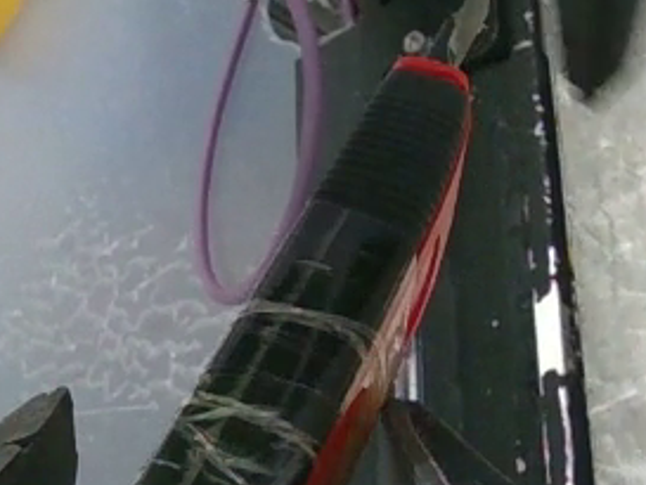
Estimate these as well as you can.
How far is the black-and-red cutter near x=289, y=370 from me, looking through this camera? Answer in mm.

116

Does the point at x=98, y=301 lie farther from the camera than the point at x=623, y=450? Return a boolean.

True

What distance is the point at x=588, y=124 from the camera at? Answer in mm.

387

